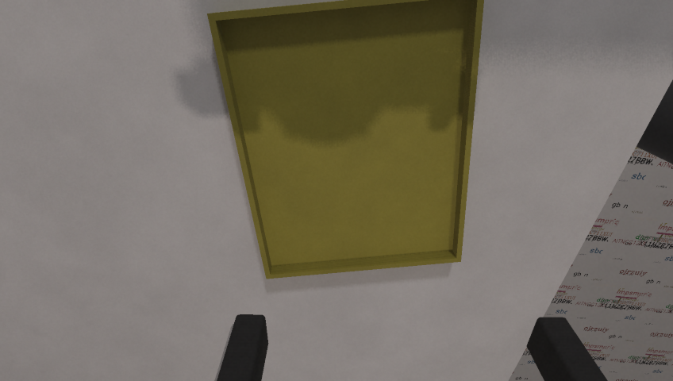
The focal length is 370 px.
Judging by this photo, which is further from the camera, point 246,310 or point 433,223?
point 246,310

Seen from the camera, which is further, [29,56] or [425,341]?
[425,341]

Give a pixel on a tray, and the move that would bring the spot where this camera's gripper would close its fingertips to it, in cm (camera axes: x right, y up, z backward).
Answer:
(353, 128), offset (-1.0, 8.4, -10.9)

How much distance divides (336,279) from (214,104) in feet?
0.515

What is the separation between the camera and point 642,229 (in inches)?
40.90

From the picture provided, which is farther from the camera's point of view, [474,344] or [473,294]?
[474,344]

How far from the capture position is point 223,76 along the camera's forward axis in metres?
0.206

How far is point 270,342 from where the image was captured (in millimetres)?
321

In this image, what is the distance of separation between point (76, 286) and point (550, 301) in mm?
379

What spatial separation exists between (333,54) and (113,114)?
0.452 ft

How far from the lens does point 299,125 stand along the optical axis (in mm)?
230

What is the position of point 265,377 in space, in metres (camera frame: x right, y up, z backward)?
(-0.065, -0.172, -0.342)

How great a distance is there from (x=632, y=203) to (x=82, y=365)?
4.016 ft

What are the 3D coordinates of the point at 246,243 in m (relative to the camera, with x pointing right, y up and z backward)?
(-0.066, -0.039, -0.273)

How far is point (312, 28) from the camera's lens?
0.672 feet

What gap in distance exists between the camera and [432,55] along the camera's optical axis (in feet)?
0.700

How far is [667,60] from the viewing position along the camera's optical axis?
222 millimetres

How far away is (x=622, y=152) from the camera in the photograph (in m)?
0.249
